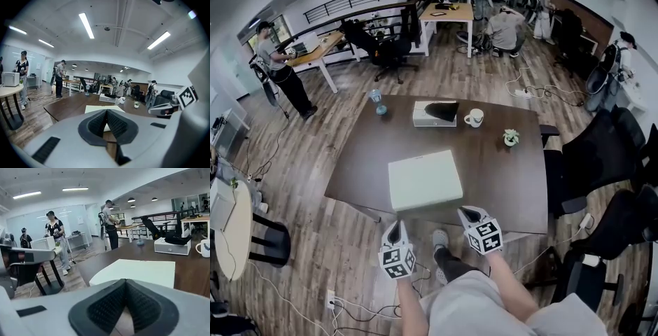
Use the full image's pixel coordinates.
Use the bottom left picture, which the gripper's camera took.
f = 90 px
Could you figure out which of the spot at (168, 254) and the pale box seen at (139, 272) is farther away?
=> spot at (168, 254)
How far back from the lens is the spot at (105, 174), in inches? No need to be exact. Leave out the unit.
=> 151
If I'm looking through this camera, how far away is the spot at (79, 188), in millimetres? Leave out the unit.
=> 3747
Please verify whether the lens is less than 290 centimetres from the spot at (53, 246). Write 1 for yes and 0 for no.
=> 1
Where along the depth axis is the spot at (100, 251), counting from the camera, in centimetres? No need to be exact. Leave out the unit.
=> 355
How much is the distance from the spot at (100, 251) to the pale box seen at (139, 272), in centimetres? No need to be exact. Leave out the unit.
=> 320
